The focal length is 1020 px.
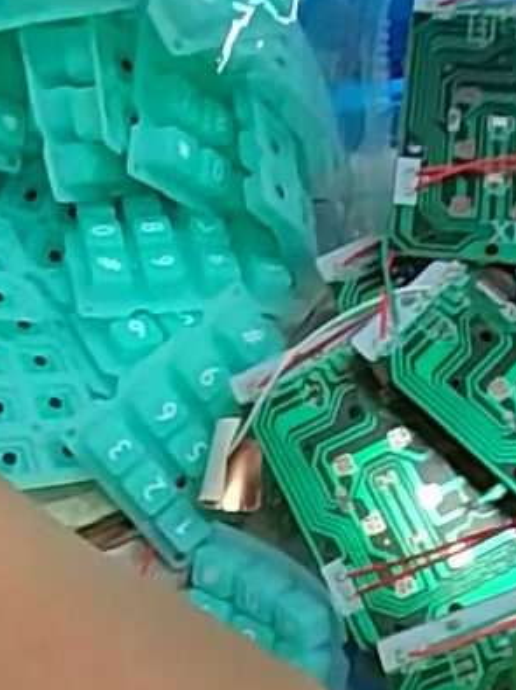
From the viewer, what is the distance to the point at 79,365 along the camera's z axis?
0.888 ft

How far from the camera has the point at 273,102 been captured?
266 millimetres

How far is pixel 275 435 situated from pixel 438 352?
44 millimetres

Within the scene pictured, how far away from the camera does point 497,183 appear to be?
0.236m

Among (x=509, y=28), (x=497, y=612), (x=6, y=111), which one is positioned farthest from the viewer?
(x=6, y=111)

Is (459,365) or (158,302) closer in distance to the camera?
(459,365)

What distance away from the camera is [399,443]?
0.768 feet

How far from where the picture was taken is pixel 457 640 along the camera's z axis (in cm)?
20.7

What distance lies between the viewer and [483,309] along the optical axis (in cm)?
22.7

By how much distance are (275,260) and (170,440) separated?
0.204 feet

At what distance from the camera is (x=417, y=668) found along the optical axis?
20.5cm

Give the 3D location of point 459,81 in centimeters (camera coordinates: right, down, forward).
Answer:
(4.9, -6.3, 24.9)

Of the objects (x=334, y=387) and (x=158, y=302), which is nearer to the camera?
(x=334, y=387)

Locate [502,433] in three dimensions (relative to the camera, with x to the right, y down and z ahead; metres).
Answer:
(0.052, 0.019, 0.215)

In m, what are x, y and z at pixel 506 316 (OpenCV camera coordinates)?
(0.056, -0.006, 0.226)

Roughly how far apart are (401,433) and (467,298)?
34mm

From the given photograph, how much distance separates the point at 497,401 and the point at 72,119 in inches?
5.19

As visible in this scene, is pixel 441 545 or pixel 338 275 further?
pixel 338 275

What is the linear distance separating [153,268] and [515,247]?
3.75 inches

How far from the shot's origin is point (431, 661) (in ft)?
0.675

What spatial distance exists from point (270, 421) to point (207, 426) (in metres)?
0.024

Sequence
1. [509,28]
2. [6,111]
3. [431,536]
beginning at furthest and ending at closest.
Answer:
[6,111] > [509,28] > [431,536]

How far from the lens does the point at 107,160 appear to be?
0.276 m
